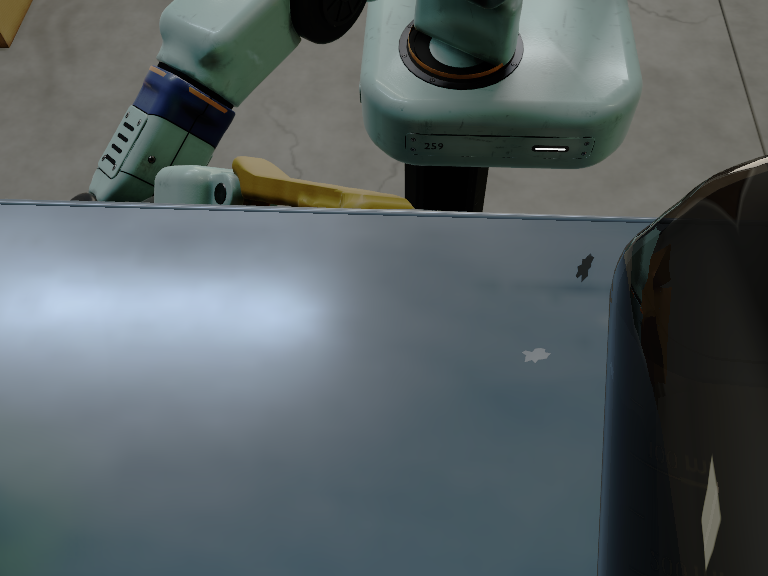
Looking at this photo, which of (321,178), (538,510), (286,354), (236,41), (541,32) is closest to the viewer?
(538,510)

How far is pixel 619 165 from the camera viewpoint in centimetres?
189.5

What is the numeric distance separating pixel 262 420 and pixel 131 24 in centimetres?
236.8

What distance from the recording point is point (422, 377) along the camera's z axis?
0.564ft

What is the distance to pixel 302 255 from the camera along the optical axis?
0.192m

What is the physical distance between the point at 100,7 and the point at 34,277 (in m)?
2.421

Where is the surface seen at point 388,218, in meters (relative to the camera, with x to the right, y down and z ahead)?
(0.001, -0.019, 0.197)

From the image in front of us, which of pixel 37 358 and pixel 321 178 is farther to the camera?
pixel 321 178

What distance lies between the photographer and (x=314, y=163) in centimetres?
192.6

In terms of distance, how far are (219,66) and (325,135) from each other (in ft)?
5.289

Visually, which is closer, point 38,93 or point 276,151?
point 276,151

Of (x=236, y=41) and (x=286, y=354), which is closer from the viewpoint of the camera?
(x=286, y=354)

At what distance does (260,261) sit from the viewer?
191 millimetres

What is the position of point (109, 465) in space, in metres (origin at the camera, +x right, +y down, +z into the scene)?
(-0.061, 0.039, 0.162)

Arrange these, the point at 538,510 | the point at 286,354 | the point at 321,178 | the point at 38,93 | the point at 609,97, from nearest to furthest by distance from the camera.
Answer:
the point at 538,510 < the point at 286,354 < the point at 609,97 < the point at 321,178 < the point at 38,93

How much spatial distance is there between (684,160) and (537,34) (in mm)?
1361

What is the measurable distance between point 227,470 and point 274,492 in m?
0.012

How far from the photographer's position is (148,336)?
180 mm

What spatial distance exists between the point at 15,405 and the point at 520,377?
118 mm

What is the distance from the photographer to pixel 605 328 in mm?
178

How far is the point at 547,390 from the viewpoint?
16.9cm

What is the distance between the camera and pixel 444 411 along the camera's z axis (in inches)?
6.58

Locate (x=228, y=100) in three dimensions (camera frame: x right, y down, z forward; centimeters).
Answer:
(-8.7, -10.5, 41.0)
